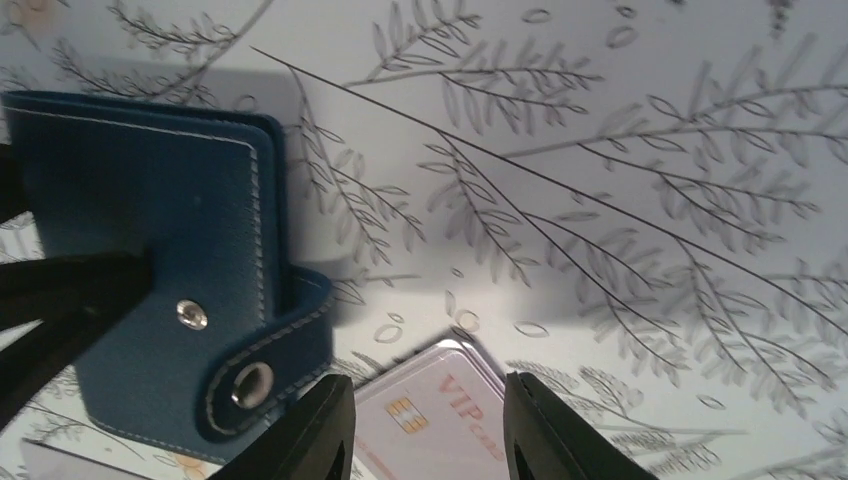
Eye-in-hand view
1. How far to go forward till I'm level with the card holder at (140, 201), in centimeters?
2.7
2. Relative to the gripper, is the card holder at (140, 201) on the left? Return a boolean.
True
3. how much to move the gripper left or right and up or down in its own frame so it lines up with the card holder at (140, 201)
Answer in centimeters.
left by 7.4 and up by 3.6
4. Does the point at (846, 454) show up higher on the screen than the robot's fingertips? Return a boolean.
False
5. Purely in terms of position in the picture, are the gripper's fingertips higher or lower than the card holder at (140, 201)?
Lower
